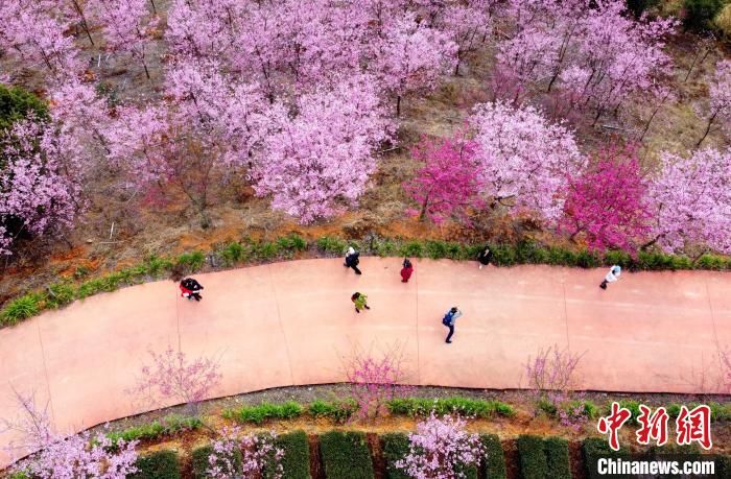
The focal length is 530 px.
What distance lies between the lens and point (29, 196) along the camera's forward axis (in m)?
21.5

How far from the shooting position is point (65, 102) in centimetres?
2475

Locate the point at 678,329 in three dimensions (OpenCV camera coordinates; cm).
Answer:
(1289, 370, 2164)

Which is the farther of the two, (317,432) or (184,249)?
(184,249)

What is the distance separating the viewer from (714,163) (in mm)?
23969

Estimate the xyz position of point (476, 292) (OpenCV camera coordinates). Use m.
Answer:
(4.61, 2.21, 21.78)

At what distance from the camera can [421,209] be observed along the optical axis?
24000 millimetres

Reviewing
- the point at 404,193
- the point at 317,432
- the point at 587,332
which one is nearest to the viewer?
the point at 317,432

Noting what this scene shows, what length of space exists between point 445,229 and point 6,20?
86.8 ft

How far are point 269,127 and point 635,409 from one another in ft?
60.0

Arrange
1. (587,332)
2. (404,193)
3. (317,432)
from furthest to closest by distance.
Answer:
1. (404,193)
2. (587,332)
3. (317,432)

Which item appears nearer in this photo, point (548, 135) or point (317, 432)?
point (317, 432)

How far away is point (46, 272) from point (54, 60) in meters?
15.5

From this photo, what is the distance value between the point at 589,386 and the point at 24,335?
21433 mm

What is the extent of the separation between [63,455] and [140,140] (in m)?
13.9

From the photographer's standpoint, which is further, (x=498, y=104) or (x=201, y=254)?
(x=498, y=104)

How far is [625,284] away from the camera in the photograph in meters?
22.6

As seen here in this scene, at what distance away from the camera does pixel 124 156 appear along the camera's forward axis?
24.2 metres

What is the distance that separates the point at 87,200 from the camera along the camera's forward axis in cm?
2364

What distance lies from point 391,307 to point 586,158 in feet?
37.4

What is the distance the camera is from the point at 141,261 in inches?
861

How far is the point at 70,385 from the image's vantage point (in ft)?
61.7

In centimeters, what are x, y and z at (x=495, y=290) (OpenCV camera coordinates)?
(542, 213, 2189)
